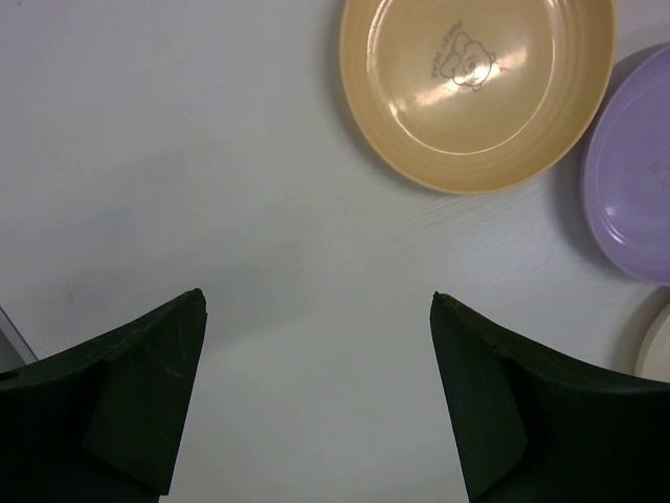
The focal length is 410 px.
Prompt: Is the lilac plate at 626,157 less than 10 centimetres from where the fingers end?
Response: no

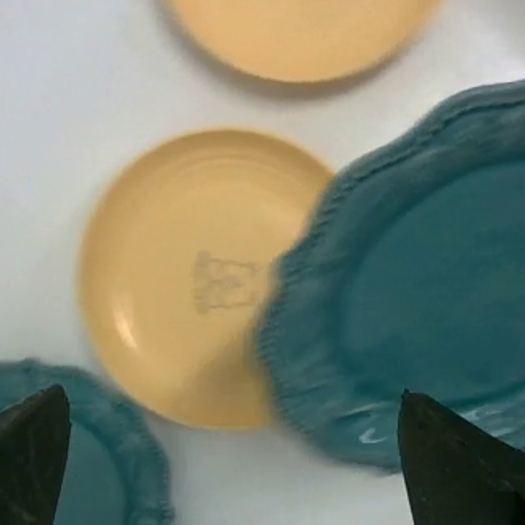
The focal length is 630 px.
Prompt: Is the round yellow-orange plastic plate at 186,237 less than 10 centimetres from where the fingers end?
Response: no

